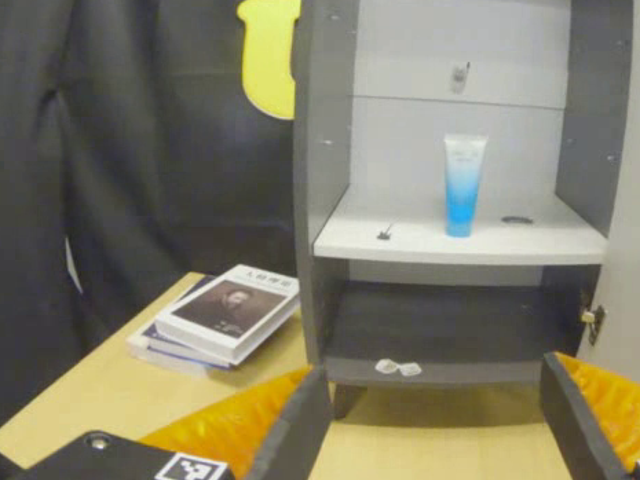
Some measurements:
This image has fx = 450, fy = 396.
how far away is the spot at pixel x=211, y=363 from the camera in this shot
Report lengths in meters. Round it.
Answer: It's roughly 0.76 meters from the lens.
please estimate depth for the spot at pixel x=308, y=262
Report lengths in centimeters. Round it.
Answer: 52 centimeters or so.
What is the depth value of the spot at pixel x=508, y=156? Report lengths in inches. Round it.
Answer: That's 28 inches.
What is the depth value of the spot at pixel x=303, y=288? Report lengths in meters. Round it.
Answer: 0.54 meters from the camera.
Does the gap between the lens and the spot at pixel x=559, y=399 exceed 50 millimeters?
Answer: yes
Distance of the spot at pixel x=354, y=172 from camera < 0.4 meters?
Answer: no
